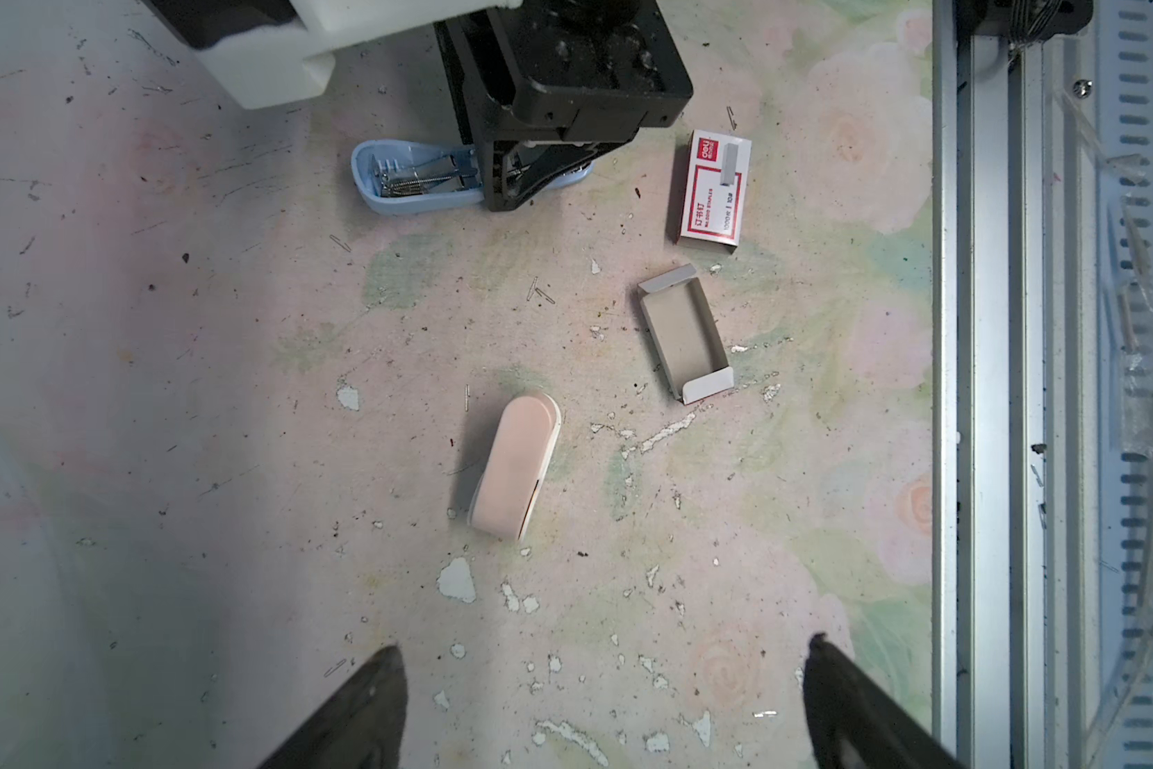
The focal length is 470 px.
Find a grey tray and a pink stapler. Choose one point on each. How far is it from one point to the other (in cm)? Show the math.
Grey tray: at (686, 333), depth ≈ 24.2 cm
Pink stapler: at (516, 466), depth ≈ 21.1 cm
Difference in the image plane ≈ 10.2 cm
Depth difference = 24.2 - 21.1 = 3.1 cm
Distance = sqrt(difference in the image plane^2 + depth difference^2) = sqrt(10.2^2 + 3.1^2) = 10.7 cm
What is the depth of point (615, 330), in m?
0.241
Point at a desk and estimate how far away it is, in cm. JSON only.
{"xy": [169, 372], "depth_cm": 22.6}
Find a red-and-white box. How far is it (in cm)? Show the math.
Position in the image: (710, 188)
Opposite edges: (708, 241), (723, 134)
Size in the image = sqrt((723 - 708)^2 + (241 - 134)^2) = 108 px
Physical size ≈ 5.2 cm
Depth = focal length * physical size / size in the image = 470 * 5.2 / 108 = 22.6 cm
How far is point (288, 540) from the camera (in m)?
0.227
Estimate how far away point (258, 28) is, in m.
0.115
